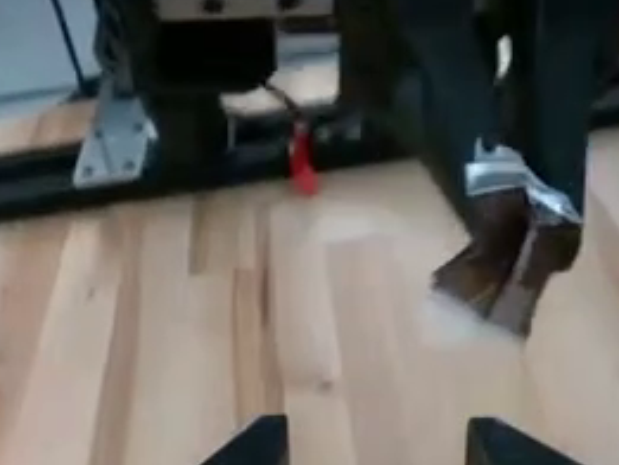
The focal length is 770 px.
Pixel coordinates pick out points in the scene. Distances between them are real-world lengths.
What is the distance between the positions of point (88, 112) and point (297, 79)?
17.8 centimetres

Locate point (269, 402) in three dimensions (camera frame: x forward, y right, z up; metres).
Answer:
(0.386, -0.021, -0.087)

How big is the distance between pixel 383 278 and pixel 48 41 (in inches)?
124.74

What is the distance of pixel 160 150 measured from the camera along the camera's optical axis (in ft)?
1.828

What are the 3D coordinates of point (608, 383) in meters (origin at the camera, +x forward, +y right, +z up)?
(0.367, 0.145, -0.073)

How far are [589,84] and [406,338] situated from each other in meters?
0.256

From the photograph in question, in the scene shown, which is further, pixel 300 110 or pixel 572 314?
pixel 300 110

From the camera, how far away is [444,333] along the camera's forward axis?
1.345 feet

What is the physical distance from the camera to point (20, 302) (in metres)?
0.481

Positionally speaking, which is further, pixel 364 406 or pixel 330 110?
pixel 330 110

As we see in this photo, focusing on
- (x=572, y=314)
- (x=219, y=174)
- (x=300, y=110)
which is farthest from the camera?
(x=300, y=110)

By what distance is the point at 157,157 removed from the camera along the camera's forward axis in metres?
0.559

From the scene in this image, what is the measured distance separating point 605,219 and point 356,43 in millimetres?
324

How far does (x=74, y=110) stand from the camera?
66.8cm

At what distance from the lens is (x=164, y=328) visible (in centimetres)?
44.4

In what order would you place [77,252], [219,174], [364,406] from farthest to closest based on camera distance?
1. [219,174]
2. [77,252]
3. [364,406]

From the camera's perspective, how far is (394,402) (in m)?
0.375

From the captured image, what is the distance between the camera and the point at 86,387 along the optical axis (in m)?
0.413

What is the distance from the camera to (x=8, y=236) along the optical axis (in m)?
0.547

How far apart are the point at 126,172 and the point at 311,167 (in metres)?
0.131

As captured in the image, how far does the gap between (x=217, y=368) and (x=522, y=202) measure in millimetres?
280

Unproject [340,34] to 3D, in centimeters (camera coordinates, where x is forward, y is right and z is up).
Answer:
(20.1, 0.8, 5.0)

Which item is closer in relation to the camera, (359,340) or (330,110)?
(359,340)
